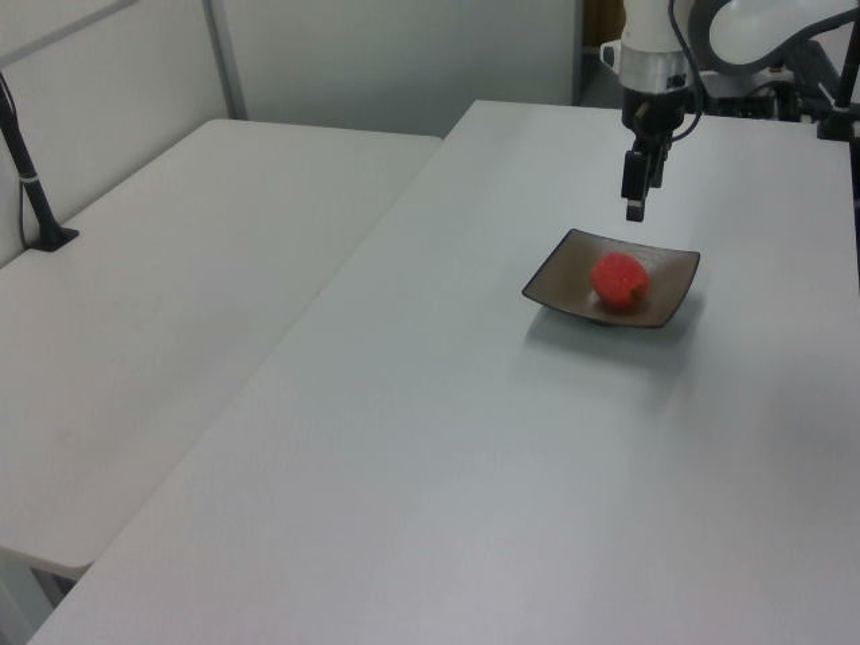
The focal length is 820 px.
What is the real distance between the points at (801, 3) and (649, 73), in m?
0.189
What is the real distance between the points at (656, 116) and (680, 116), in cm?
3.6
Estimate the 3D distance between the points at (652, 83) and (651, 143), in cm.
7.9
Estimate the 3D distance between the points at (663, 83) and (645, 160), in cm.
8.9
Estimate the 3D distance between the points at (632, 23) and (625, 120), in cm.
12.0
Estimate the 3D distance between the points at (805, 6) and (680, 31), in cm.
15.5
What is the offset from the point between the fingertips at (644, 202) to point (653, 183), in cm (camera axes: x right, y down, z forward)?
2.0, -2.9, 2.6
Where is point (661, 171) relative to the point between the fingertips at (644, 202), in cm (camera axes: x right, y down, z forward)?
2.6, -4.3, 1.0
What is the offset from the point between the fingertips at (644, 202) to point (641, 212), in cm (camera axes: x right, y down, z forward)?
-1.5, 2.0, -4.5
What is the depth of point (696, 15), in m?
0.826
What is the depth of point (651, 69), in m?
0.935
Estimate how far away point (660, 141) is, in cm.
103.7
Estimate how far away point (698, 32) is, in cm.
82.7
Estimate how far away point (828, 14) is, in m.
0.782
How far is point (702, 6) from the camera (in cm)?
81.8
